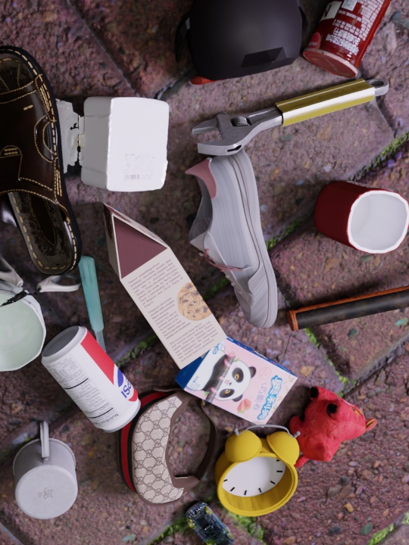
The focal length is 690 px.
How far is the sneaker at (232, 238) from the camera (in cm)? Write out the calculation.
Edges: (220, 156), (255, 326)
True size parallel to the image plane ≈ 21.7 cm
Apparent size = √((255 − 220)² + (326 − 156)²) = 174 px
Depth = focal length × true size / apparent size = 690 × 21.7 / 174 = 86.1 cm
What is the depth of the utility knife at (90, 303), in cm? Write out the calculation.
Edges: (87, 255), (100, 346)
True size parallel to the image plane ≈ 11.8 cm
Apparent size = √((100 − 87)² + (346 − 255)²) = 92 px
Depth = focal length × true size / apparent size = 690 × 11.8 / 92 = 88.5 cm
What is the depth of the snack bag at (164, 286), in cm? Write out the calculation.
Edges: (104, 204), (205, 353)
True size parallel to the image plane ≈ 22.3 cm
Apparent size = √((205 − 104)² + (353 − 204)²) = 180 px
Depth = focal length × true size / apparent size = 690 × 22.3 / 180 = 85.5 cm
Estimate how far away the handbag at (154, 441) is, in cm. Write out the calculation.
Edges: (167, 390), (167, 504)
True size parallel to the image plane ≈ 15.6 cm
Apparent size = 504 − 390 = 114 px
Depth = focal length × true size / apparent size = 690 × 15.6 / 114 = 94.4 cm
